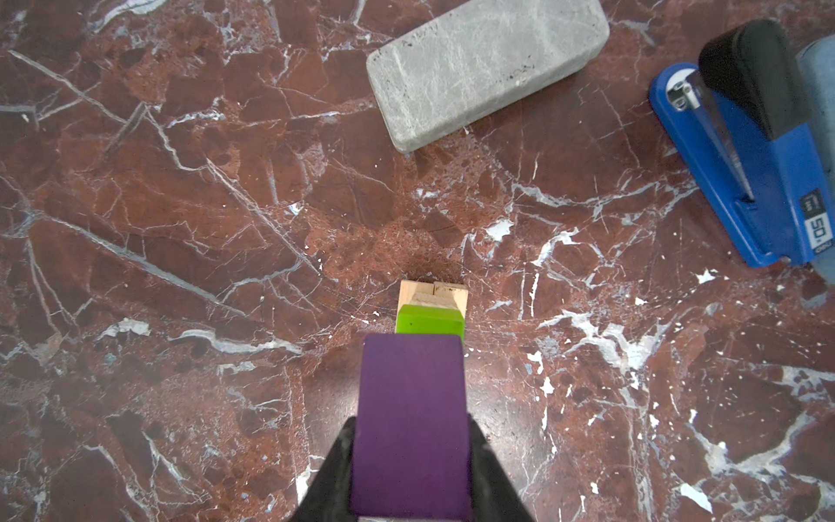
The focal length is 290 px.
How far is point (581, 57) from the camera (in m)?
0.20
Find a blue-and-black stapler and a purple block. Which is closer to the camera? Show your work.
Blue-and-black stapler: at (732, 105), depth ≈ 18.4 cm
Purple block: at (413, 428), depth ≈ 7.7 cm
Compare the depths: 7.7 < 18.4
Closer: purple block
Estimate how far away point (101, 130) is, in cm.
27.4
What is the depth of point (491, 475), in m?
0.07
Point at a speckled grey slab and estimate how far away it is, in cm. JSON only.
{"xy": [497, 49], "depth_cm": 20.4}
